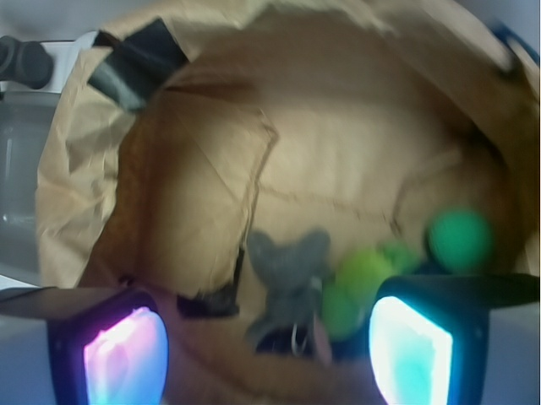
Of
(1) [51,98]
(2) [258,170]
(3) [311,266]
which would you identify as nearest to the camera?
(3) [311,266]

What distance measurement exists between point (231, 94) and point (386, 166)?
0.13 metres

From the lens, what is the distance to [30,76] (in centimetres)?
22.3

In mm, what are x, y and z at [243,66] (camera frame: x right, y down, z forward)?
(-10, -99, 193)

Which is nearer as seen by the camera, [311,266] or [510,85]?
[510,85]

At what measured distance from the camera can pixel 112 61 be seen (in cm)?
10.9

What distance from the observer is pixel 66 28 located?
0.721 ft

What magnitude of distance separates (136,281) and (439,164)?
0.815 ft

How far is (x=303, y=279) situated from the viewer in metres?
0.17

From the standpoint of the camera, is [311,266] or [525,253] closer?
[525,253]

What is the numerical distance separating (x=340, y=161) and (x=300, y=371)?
16.2 centimetres

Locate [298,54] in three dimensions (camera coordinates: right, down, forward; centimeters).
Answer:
(2.8, -10.1, 18.1)

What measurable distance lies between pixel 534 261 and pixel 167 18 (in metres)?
0.18

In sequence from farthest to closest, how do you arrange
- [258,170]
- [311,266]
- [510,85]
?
[258,170] > [311,266] > [510,85]

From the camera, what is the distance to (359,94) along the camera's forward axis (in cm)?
19.6

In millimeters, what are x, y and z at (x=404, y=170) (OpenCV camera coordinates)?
(107, -27, 199)

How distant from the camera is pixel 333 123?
20.3 centimetres

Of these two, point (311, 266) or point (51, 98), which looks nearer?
point (311, 266)

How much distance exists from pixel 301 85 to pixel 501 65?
0.400ft

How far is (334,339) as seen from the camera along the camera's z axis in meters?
0.18

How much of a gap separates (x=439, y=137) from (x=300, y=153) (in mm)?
100

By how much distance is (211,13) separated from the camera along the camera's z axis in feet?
0.36

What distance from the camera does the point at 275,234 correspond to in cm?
21.0
